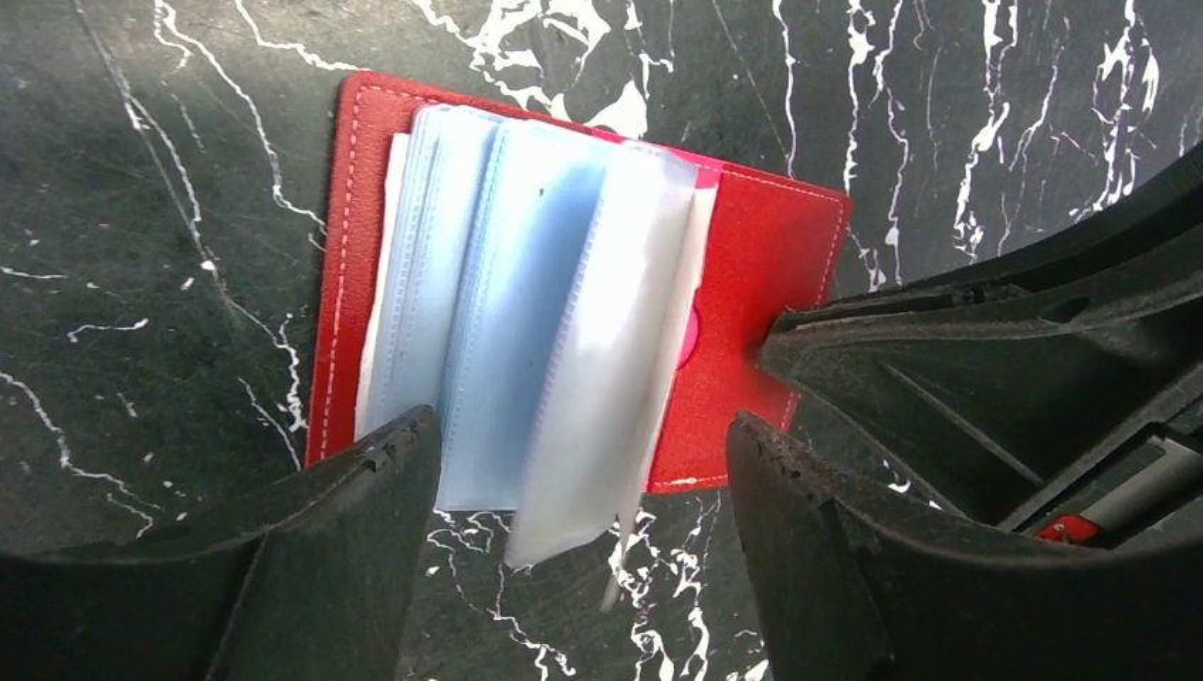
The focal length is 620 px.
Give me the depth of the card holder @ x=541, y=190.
The camera is 14 centimetres from the card holder @ x=541, y=190.
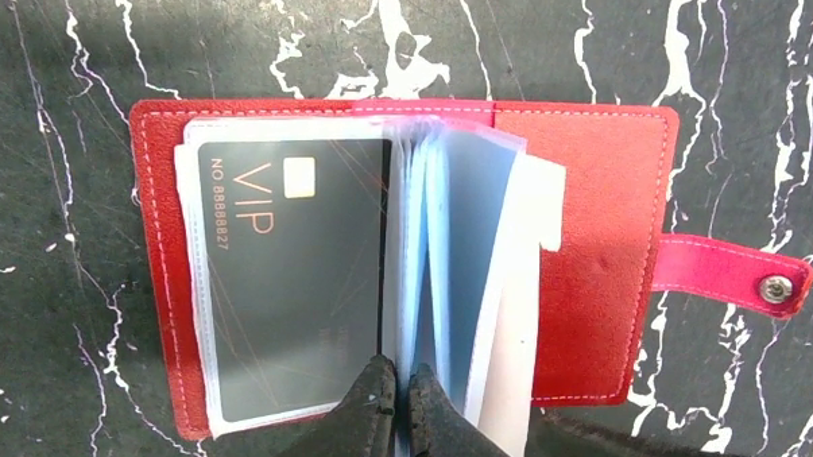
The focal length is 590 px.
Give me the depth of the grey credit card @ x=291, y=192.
The camera is 16 centimetres from the grey credit card @ x=291, y=192.
